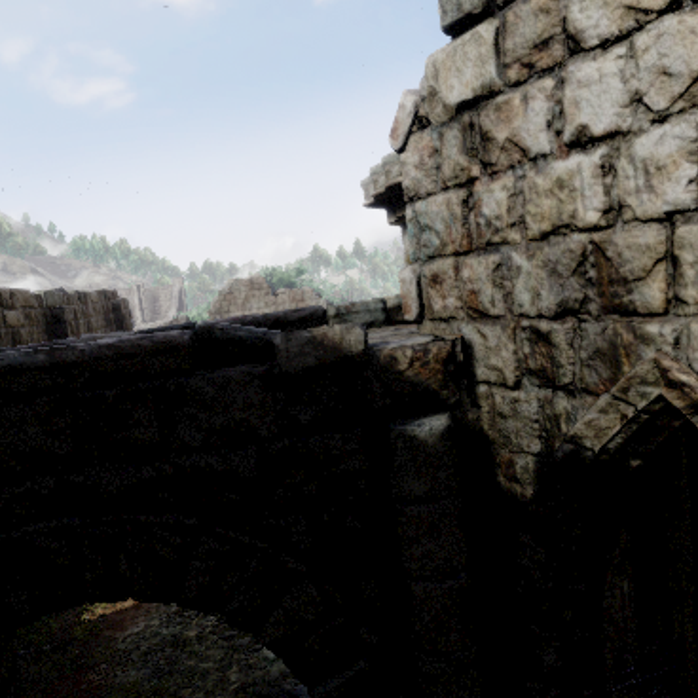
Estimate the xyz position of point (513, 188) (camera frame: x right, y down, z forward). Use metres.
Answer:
(0.91, -0.89, 3.50)

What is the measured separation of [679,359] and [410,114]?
2355mm

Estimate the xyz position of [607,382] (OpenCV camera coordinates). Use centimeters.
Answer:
(131, 18, 313)

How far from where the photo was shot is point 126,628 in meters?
10.7

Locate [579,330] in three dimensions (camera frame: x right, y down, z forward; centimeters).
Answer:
(120, -8, 324)

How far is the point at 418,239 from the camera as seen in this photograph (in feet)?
14.2

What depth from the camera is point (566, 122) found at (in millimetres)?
3135

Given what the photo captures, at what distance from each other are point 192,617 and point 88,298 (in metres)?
10.7

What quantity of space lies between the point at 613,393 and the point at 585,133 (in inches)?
50.0

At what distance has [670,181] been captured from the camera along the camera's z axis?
8.91ft

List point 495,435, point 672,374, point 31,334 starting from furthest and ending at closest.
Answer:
point 31,334 → point 495,435 → point 672,374

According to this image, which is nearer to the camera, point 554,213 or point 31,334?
point 554,213

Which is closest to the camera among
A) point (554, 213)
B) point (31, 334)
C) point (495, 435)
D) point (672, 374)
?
point (672, 374)

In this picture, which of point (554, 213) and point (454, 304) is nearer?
point (554, 213)

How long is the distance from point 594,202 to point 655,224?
345 mm

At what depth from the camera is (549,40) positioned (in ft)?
10.4

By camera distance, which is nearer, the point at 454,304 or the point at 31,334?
the point at 454,304

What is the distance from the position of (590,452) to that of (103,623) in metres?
10.9

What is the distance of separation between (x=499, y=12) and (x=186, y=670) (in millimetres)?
9358

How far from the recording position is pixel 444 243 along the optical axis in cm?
408

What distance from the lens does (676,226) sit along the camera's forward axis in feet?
8.93

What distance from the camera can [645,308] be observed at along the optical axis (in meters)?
2.90

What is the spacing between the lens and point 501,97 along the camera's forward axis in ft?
11.4
